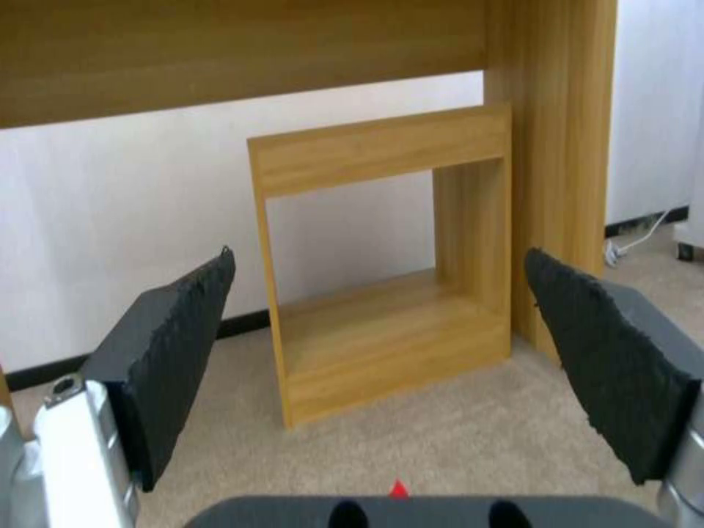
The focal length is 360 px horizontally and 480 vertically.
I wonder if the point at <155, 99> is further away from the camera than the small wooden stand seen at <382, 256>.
no
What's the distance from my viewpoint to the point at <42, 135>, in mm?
1012 mm
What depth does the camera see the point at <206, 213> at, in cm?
115.5 cm
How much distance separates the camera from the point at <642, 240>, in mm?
1465 mm
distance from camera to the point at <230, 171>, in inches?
45.5 in
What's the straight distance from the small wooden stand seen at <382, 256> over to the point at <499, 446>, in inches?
28.3 in
